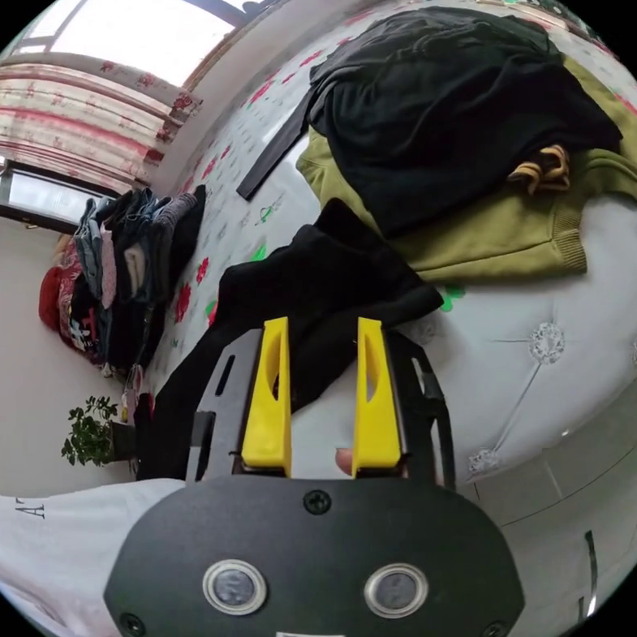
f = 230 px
(1) Distance between the spot at (254, 210) and the spot at (152, 316) please
A) 47.7 cm
B) 72.1 cm
Solution: B) 72.1 cm
(2) Can you see whether the spot at (254, 210) or the spot at (152, 316) is farther from the camera?
A) the spot at (254, 210)
B) the spot at (152, 316)
Solution: B) the spot at (152, 316)
(3) which one is more distant the spot at (315, 178) or the spot at (482, 454)
A) the spot at (482, 454)
B) the spot at (315, 178)
Solution: B) the spot at (315, 178)
(4) Give me the direct distance from the spot at (315, 178) to the spot at (428, 236).
A) 36.8 cm
B) 23.7 cm
Solution: B) 23.7 cm
